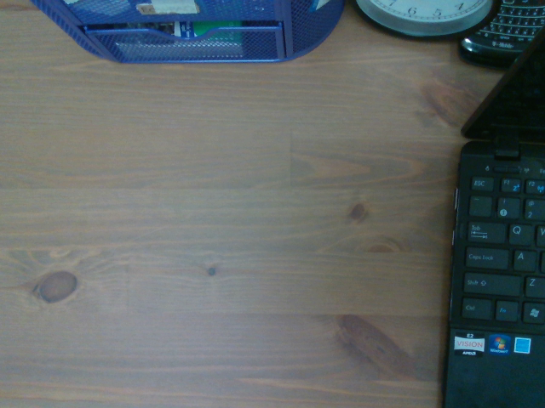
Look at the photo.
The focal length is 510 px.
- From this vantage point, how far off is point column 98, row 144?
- ~399 mm
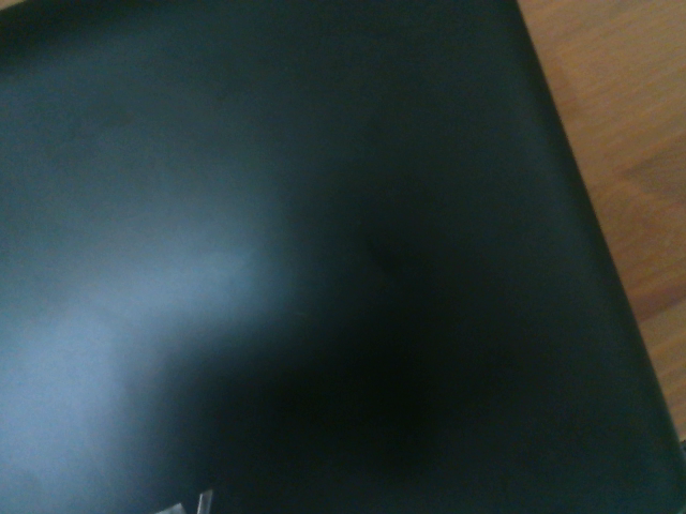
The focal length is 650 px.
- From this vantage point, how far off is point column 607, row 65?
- ~213 mm
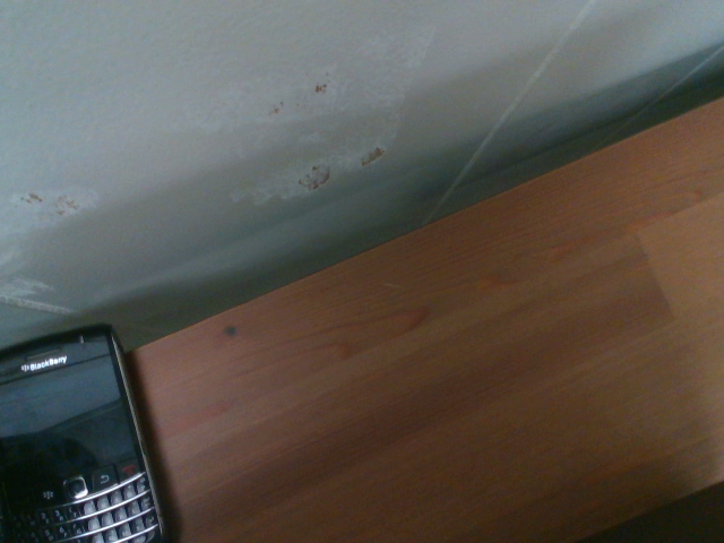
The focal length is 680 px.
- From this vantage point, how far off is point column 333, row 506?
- ~305 mm
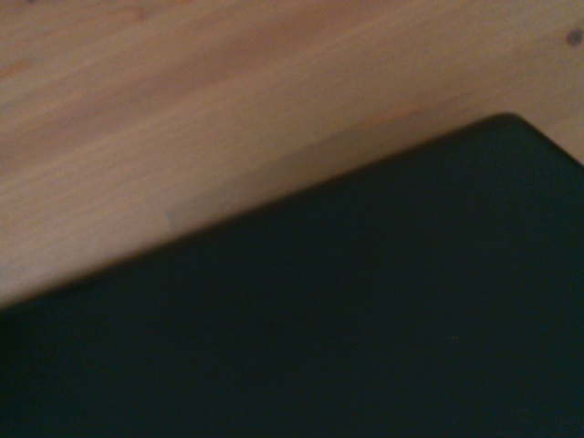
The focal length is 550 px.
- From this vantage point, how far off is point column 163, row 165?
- ~273 mm
